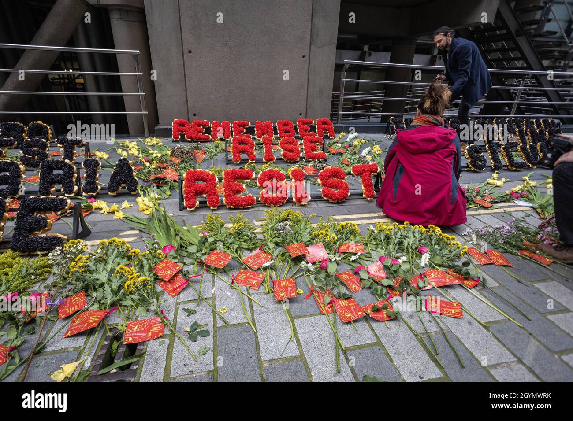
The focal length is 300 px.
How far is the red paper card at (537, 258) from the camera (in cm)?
308.8
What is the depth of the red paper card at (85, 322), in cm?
211.1
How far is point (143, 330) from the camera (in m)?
2.059
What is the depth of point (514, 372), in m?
1.883
